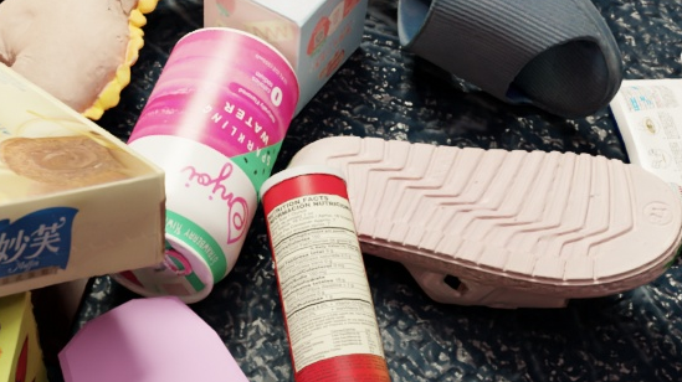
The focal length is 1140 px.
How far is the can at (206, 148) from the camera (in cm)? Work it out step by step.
Edge pixels: (248, 33), (145, 297)
Physical span: about 17.4 cm
Span in the image = sqrt((248 - 145)^2 + (297 - 33)^2) = 283 px
Depth = focal length * physical span / span in the image = 1140 * 17.4 / 283 = 70.1 cm
